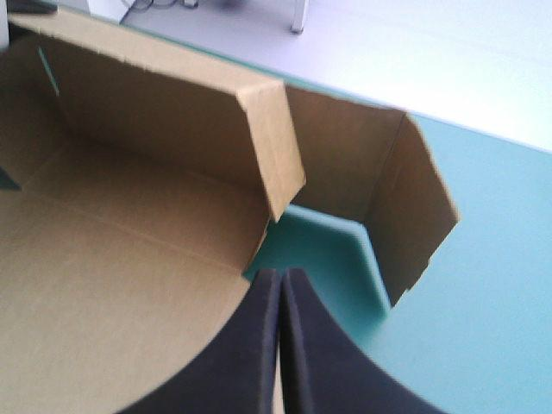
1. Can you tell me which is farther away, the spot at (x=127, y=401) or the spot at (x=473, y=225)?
The spot at (x=473, y=225).
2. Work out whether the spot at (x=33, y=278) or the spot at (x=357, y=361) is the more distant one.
The spot at (x=33, y=278).
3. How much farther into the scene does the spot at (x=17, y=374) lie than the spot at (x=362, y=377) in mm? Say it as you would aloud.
Three hundred millimetres.
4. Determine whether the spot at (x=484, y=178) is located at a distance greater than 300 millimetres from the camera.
Yes.
